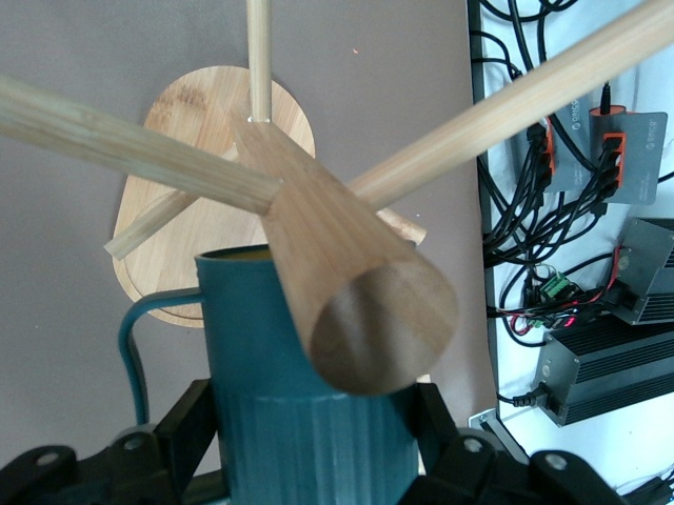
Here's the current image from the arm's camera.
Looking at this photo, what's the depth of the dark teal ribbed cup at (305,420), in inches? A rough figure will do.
5 in
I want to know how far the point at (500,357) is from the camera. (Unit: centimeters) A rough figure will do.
53 cm
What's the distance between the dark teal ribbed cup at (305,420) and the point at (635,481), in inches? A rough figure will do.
39 in
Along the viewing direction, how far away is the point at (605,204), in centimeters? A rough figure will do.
44 cm
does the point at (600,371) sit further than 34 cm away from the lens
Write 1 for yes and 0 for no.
1
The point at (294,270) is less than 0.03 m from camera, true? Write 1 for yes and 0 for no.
0
